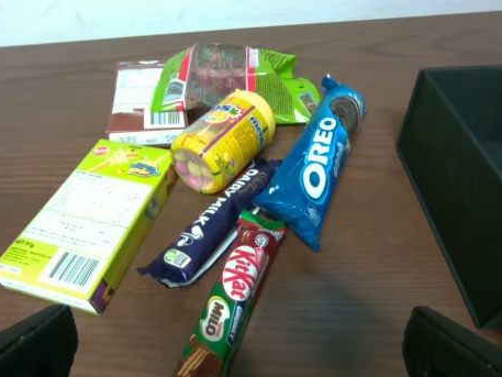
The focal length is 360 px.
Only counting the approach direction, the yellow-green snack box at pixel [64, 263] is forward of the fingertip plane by 4.9 in.
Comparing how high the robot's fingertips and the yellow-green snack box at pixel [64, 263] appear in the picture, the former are lower.
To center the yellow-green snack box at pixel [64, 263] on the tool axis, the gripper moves 4.6 in to the left and 2.8 in down.
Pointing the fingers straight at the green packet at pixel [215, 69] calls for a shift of 0.9 in to the left and 1.0 in up.
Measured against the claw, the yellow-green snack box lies left.
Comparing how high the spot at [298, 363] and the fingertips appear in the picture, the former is lower.
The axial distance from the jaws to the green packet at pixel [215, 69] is 13.7 in.
